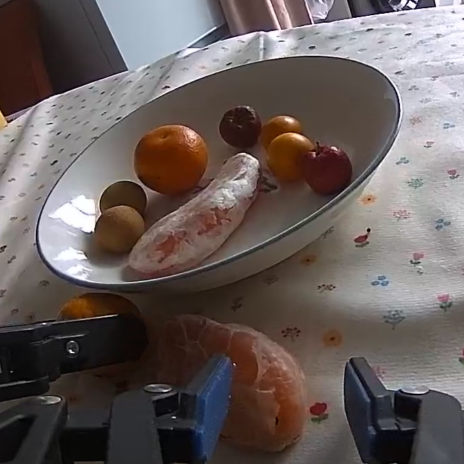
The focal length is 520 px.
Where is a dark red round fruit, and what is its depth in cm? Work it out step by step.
Location: (327, 166)
Edges: (308, 184), (346, 153)
Size in pixels = sqrt((346 - 308)**2 + (184 - 153)**2) = 49 px
Physical size ~ 2.5 cm
Distance = focal length * physical size / size in pixels = 520 * 2.5 / 49 = 26.5 cm
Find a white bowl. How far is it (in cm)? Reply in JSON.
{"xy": [346, 104], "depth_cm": 28.6}
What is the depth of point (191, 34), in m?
1.165
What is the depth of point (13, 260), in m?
0.324
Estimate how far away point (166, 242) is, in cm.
23.7
